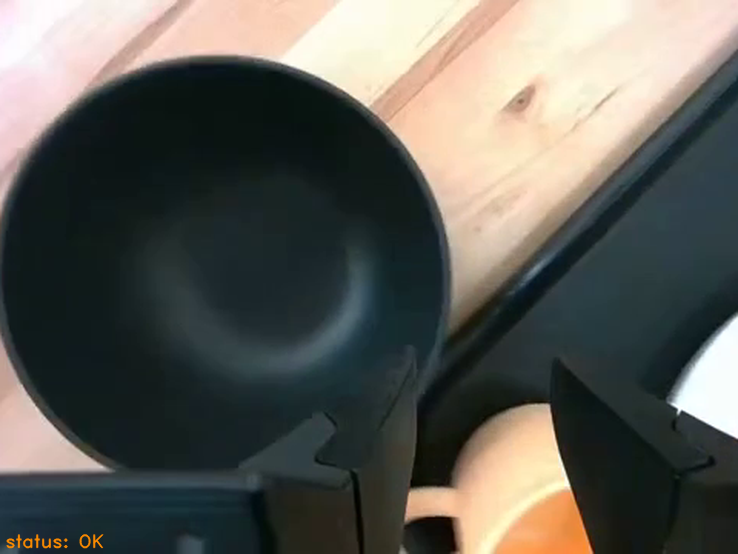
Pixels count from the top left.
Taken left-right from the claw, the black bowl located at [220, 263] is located 11 cm to the left.
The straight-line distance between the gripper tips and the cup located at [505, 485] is 10 cm.
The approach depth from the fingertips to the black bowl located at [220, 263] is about 12 cm.
